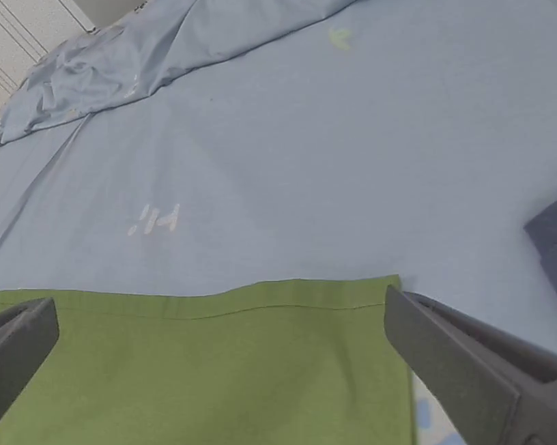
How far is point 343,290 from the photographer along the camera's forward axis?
0.171 metres

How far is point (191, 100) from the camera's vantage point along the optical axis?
366 millimetres

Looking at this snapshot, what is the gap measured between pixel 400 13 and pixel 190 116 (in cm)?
23.0

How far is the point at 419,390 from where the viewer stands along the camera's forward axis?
0.142m

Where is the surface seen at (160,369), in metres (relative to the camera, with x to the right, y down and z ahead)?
(-0.061, 0.083, 0.187)

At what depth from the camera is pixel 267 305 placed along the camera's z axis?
0.594ft

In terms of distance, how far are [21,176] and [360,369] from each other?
2.060 ft

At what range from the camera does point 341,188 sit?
21.3 cm

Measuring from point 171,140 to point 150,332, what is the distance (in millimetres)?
201

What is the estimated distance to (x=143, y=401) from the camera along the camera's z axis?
0.582ft

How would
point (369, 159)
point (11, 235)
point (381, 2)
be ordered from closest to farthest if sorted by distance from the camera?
point (369, 159)
point (381, 2)
point (11, 235)

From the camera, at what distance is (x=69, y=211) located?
35.8 centimetres

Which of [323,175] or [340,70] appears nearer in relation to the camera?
[323,175]

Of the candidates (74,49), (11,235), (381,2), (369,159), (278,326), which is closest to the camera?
(278,326)

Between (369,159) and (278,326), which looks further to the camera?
(369,159)

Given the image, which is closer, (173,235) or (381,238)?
(381,238)

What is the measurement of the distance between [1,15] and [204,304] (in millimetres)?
1520

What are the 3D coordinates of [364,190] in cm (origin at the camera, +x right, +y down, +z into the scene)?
(4.9, -1.7, 20.4)

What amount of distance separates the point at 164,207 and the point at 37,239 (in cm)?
20.2

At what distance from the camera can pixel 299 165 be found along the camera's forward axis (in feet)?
0.784

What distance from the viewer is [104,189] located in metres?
0.348

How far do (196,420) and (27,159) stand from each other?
2.046 ft

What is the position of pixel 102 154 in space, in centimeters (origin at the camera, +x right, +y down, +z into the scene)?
(-21.8, -7.8, 39.9)
